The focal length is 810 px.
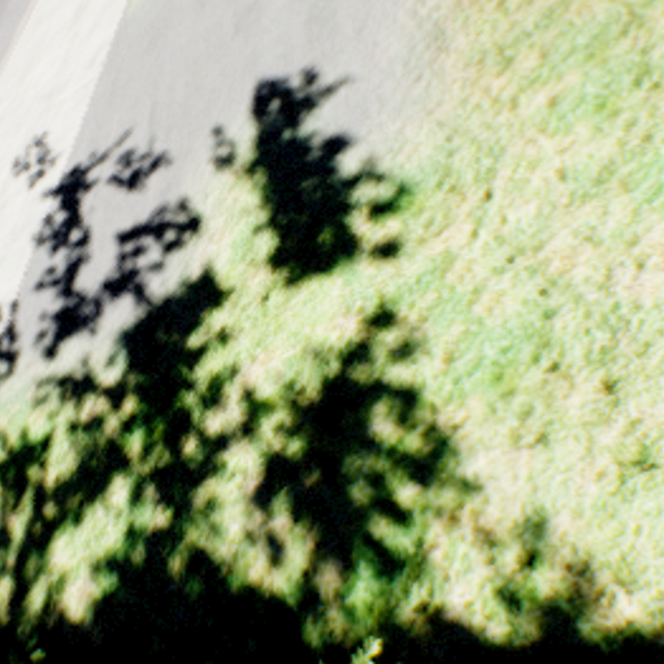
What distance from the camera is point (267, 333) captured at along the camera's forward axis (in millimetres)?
5575

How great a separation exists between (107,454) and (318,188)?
252 cm

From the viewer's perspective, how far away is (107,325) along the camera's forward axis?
22.2 ft

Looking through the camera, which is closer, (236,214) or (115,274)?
(236,214)

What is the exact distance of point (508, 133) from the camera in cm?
528

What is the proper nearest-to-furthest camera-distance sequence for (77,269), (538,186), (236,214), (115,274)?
(538,186) → (236,214) → (115,274) → (77,269)

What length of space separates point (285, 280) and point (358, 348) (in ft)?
3.21

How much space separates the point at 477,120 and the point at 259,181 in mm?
1875

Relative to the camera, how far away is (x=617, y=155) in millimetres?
4732

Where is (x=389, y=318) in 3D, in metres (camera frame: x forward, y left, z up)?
(5.04, -0.30, 0.10)

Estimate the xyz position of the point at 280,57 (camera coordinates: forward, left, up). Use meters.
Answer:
(7.44, 0.51, 2.57)

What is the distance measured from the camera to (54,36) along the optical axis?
38.4 feet

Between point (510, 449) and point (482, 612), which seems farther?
point (510, 449)

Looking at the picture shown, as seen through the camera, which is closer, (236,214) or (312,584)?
(312,584)

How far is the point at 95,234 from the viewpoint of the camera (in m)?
7.76

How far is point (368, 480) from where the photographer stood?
4523 mm

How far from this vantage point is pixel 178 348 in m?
6.04

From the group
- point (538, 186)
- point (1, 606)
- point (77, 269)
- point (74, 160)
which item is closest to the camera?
point (538, 186)

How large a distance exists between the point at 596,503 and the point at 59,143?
7.84 meters

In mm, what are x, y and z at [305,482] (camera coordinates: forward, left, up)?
(4744, 186, -848)

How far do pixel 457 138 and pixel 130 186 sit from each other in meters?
3.66

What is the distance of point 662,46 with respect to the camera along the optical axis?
495cm

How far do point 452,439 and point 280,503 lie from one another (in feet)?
3.54
